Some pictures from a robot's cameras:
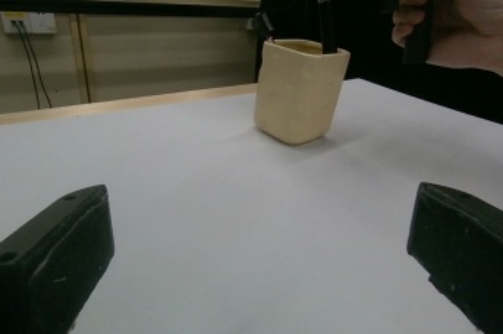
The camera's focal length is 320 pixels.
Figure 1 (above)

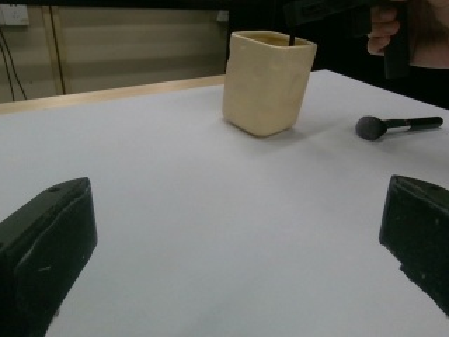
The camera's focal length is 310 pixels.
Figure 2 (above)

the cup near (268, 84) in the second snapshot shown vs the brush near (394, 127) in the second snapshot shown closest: the cup
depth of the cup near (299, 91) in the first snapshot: 348 mm
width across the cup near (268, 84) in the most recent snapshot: 96 mm
